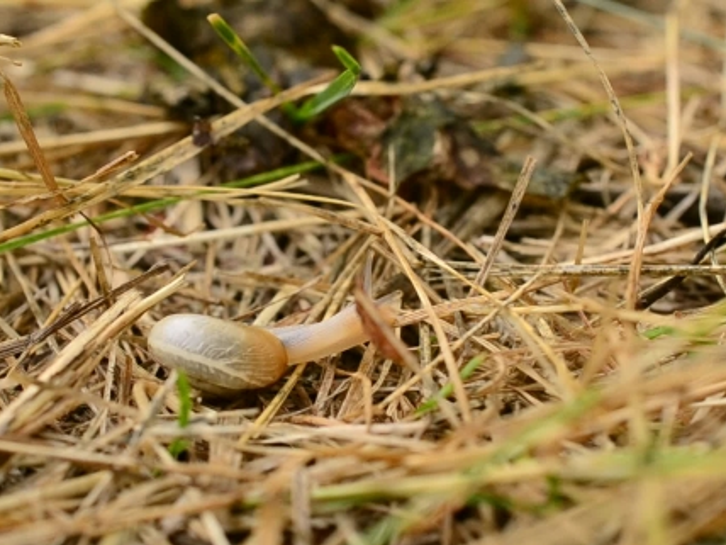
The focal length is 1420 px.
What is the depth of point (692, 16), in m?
0.213
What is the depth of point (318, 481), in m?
0.130
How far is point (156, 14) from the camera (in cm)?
19.0
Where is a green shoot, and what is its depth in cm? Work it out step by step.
Position in the image: (272, 85)
Opposite edges: (209, 22), (345, 97)
Size in the image = sqrt((345 - 209)**2 + (97 - 22)**2) = 155 px
Actual size ~ 1.8 cm
Depth = focal length * actual size / size in the image = 1420 * 1.8 / 155 = 16.5 cm
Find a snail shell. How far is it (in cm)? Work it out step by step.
Position in the image: (219, 353)
Opposite edges: (150, 337), (287, 367)
Size in the image = sqrt((287 - 150)**2 + (367 - 337)**2) = 140 px
Actual size ~ 1.4 cm
Depth = focal length * actual size / size in the image = 1420 * 1.4 / 140 = 14.2 cm
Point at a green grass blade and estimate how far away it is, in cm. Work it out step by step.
Position in the image: (241, 50)
Opposite edges: (211, 14), (277, 92)
Size in the image = sqrt((277 - 211)**2 + (92 - 14)**2) = 102 px
Actual size ~ 1.2 cm
Depth = focal length * actual size / size in the image = 1420 * 1.2 / 102 = 16.7 cm
